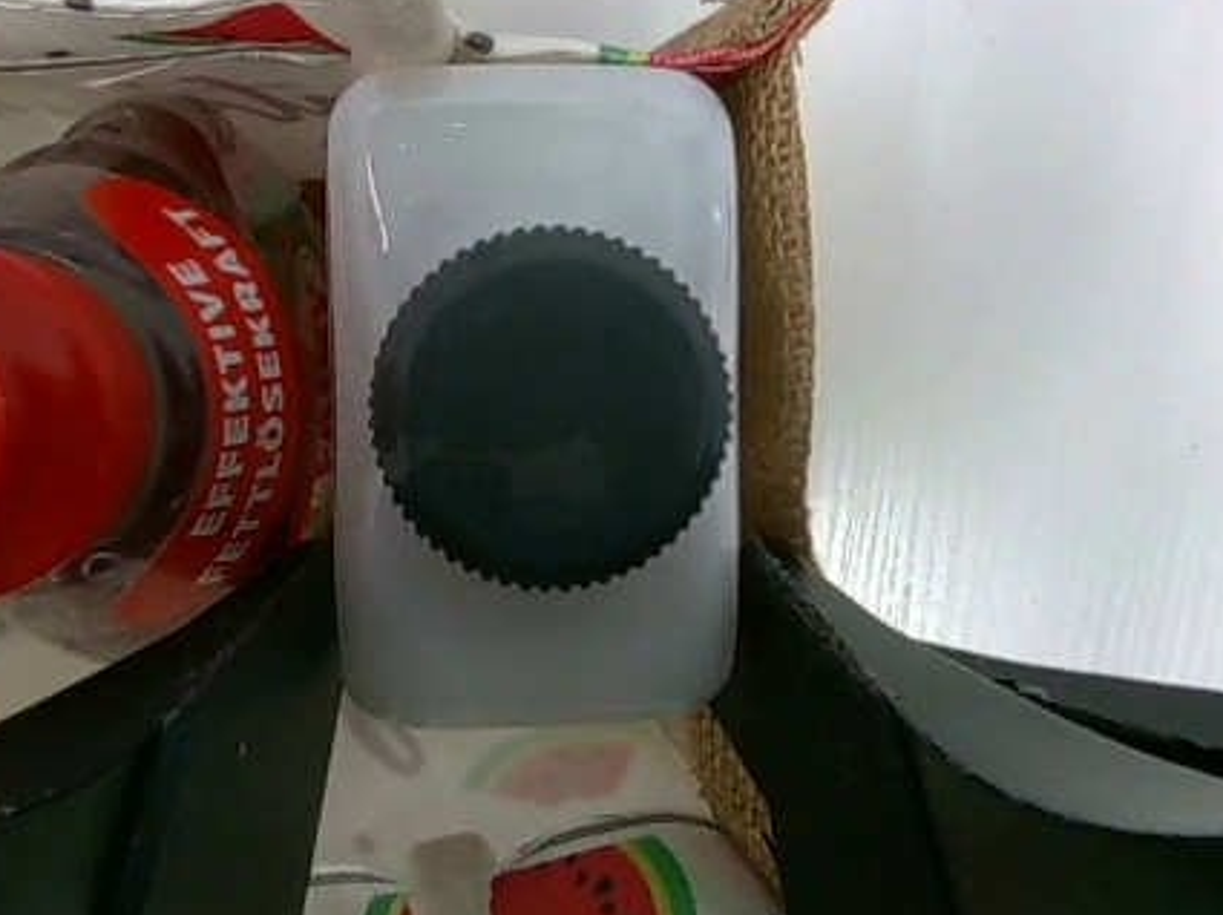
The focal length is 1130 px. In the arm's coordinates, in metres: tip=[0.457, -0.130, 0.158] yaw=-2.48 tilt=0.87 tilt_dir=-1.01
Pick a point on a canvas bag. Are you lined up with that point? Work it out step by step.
Canvas bag: pixel (778, 306)
Going straight down, the gripper lands at: (534, 566)
Gap right in the picture ≈ 0.028 m
Gap up in the picture ≈ 0.033 m
Picture right, in the arm's axes = (cos(yaw), sin(yaw)) = (cos(-2.48), sin(-2.48)) = (-0.789, -0.614)
Picture up, in the arm's axes = (-sin(yaw), cos(yaw)) = (0.614, -0.789)
Move = gap right × picture right + gap up × picture up = 0.028 × (-0.789, -0.614) + 0.033 × (0.614, -0.789) = (-0.002, -0.043) m
Target = tip + move = (0.457, -0.130) + (-0.002, -0.043) = (0.455, -0.173) m
Distance to move = √((-0.002)² + (-0.043)²) = 0.043 m
Lined up (within 0.02 m)? 0.043 ≥ 0.02, so no
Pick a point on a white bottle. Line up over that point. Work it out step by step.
White bottle: pixel (528, 407)
Going straight down, the gripper lands at: (534, 566)
Gap right in the picture ≈ -0.005 m
Gap up in the picture ≈ 0.020 m
Picture right, in the arm's axes = (cos(yaw), sin(yaw)) = (cos(-2.48), sin(-2.48)) = (-0.789, -0.614)
Picture up, in the arm's axes = (-sin(yaw), cos(yaw)) = (0.614, -0.789)
Move = gap right × picture right + gap up × picture up = -0.005 × (-0.789, -0.614) + 0.020 × (0.614, -0.789) = (0.016, -0.013) m
Target = tip + move = (0.457, -0.130) + (0.016, -0.013) = (0.473, -0.143) m
Distance to move = √(0.016² + (-0.013)²) = 0.021 m
Lined up already (within 0.02 m)? 0.021 ≥ 0.02, so no
